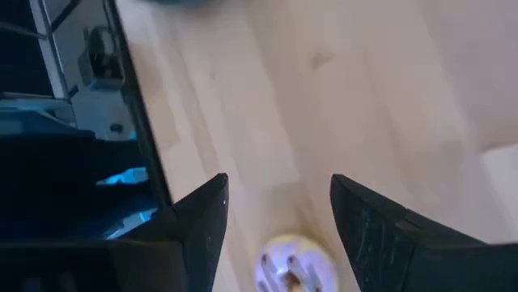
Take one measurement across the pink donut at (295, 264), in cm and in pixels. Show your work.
Real size: about 7.2 cm
Edge pixels: (256, 263), (334, 263)
Size in the image = 334 - 256 = 78 px
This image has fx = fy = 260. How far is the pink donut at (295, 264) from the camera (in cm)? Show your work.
Distance = focal length * real size / size in the image = 260 * 7.2 / 78 = 24.0 cm
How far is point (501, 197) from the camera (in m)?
0.186
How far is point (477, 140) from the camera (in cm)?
19.0
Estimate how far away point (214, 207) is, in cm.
7.9
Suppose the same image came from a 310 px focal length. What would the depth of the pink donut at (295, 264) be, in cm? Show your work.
Distance = focal length * real size / size in the image = 310 * 7.2 / 78 = 28.6 cm
